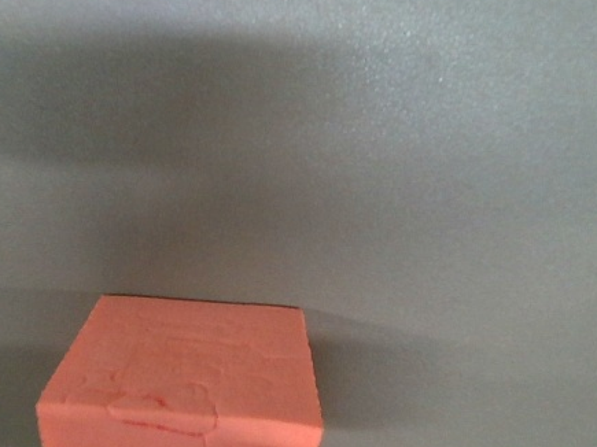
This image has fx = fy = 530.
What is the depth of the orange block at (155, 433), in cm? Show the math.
Real size ≈ 6.2 cm
Endpoints: (40, 433), (321, 433)
Apparent size = 321 - 40 = 281 px
Depth = focal length * real size / apparent size = 530 * 6.2 / 281 = 11.7 cm
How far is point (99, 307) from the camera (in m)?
0.16
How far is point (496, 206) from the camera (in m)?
0.15
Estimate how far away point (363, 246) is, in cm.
15.4
